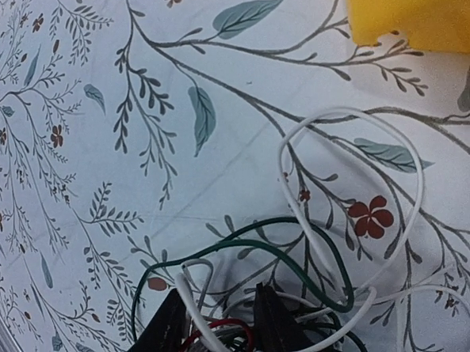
claw tip to the yellow bin at pixel [425, 5] distance - 108 millimetres
